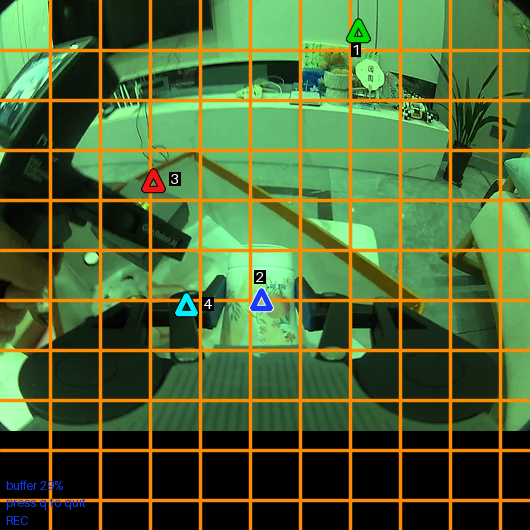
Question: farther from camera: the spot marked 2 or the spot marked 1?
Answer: The spot marked 1.

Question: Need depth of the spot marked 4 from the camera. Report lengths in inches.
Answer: 3.4in.

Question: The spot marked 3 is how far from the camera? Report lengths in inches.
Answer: 10.8in.

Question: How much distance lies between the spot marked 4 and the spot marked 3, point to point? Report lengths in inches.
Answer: 8.9in.

